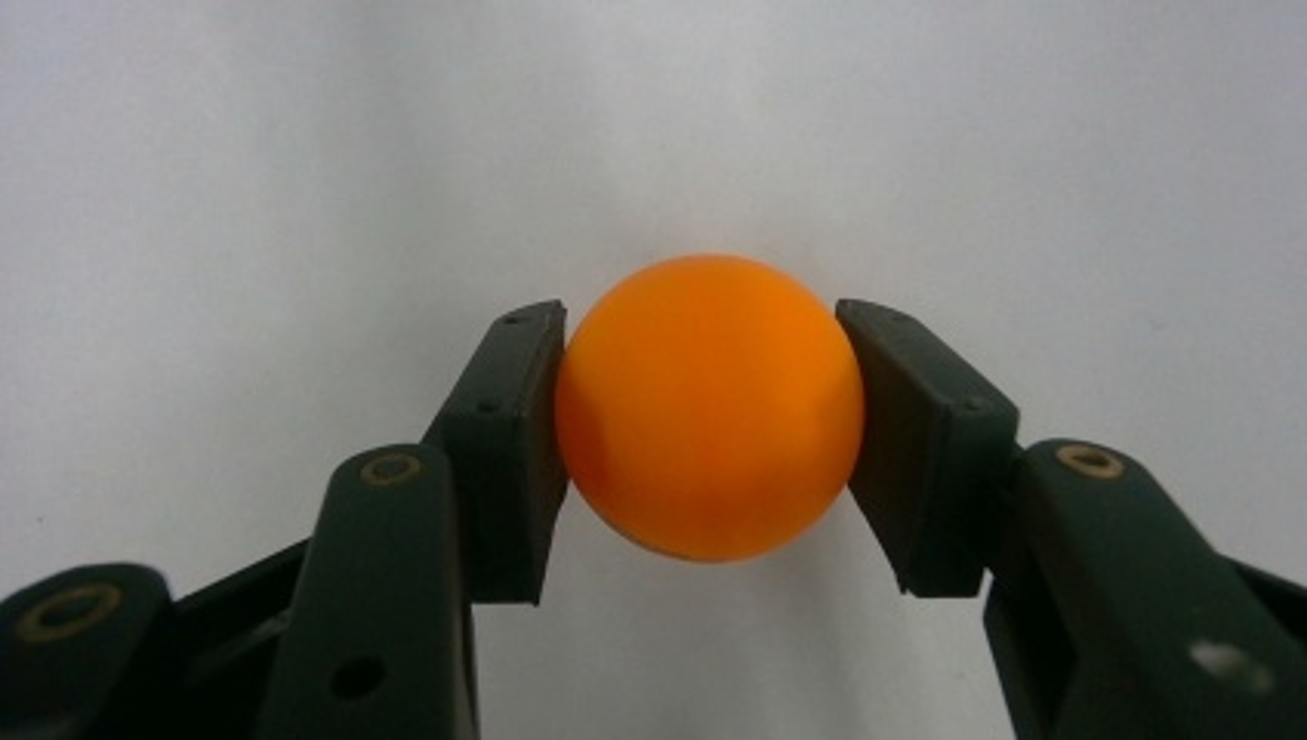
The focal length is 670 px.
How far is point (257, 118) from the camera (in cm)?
13.0
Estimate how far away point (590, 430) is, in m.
0.09
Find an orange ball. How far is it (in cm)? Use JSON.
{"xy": [710, 380], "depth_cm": 8.5}
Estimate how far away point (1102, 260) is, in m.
0.12
